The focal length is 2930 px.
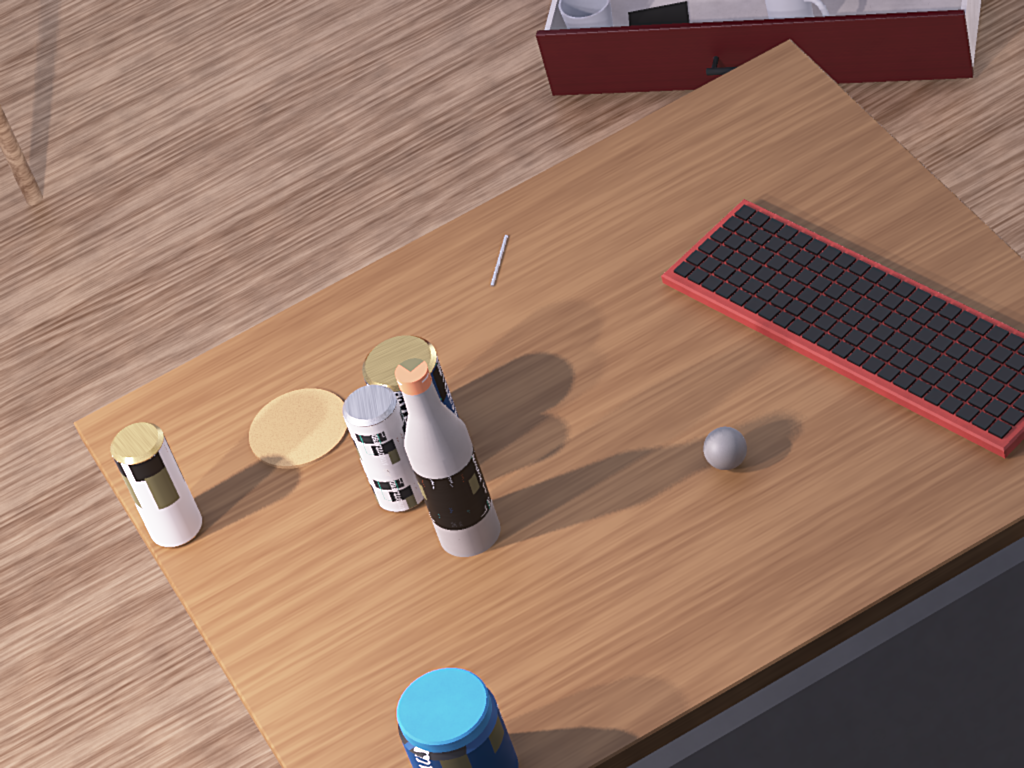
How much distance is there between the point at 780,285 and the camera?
2.920 meters

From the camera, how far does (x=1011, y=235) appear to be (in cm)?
409.6

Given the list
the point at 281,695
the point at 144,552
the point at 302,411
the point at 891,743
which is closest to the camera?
the point at 891,743

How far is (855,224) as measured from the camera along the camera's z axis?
2.979 m

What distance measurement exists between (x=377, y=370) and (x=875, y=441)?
48.2cm

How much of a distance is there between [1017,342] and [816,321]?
0.658ft

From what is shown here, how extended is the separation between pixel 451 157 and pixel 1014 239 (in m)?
0.892

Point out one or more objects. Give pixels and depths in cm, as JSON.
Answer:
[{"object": "bottle", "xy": [446, 466], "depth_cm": 269.9}, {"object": "coaster", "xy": [298, 428], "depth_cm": 295.2}]

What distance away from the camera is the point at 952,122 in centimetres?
427.8

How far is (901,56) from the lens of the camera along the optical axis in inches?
169.89

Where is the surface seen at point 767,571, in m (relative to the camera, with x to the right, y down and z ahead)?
(0.235, 0.172, 2.698)

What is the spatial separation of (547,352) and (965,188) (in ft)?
4.568

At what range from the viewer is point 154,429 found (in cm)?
281.0

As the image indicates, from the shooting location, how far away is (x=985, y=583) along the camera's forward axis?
2324 mm

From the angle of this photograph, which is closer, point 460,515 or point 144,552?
point 460,515

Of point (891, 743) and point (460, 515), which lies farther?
point (460, 515)

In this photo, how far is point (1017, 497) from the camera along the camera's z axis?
2692 millimetres

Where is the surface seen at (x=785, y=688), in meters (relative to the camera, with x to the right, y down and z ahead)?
(0.214, 0.238, 2.297)
